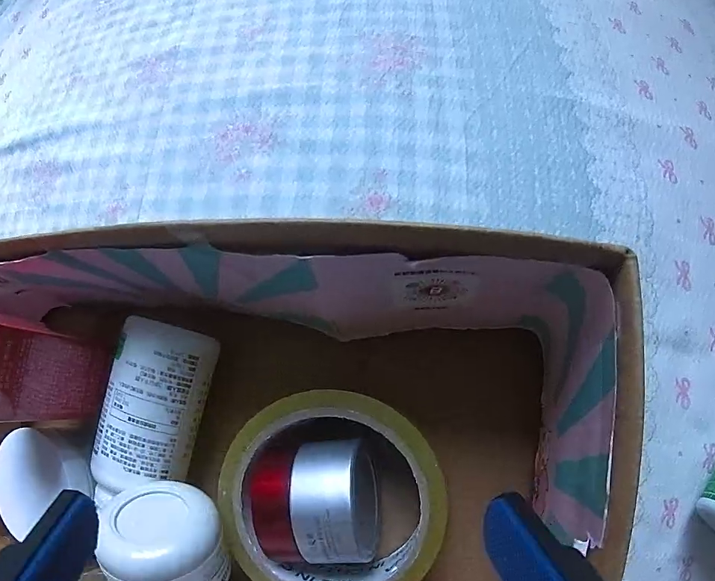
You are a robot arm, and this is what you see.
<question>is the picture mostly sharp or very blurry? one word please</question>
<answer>sharp</answer>
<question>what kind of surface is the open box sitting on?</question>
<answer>a light patterned cloth</answer>
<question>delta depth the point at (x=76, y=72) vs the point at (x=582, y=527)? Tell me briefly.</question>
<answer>How much farther the point at (x=76, y=72) is than the point at (x=582, y=527) from the camera: 0.192m.</answer>
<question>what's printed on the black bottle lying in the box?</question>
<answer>the bottle is white, not black</answer>
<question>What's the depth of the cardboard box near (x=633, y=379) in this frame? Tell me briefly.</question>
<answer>The depth of the cardboard box near (x=633, y=379) is 0.107m.</answer>
